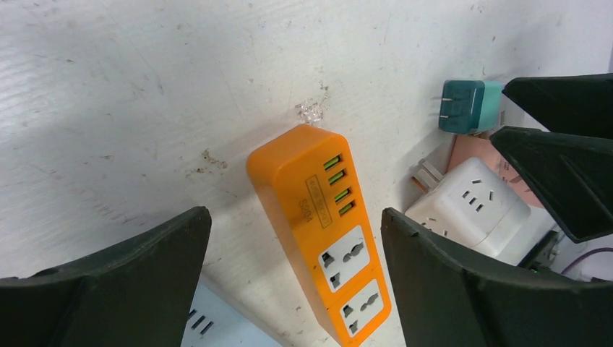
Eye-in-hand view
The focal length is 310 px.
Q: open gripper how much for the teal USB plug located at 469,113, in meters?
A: 0.047 meters
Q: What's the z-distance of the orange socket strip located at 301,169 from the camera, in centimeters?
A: 15.6 centimeters
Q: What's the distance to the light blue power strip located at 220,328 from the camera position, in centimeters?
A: 15.8 centimeters
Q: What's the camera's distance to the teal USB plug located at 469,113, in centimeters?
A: 24.2 centimeters
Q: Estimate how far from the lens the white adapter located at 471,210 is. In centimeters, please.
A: 21.4 centimeters
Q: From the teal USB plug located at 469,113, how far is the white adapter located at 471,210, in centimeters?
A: 7.8 centimeters
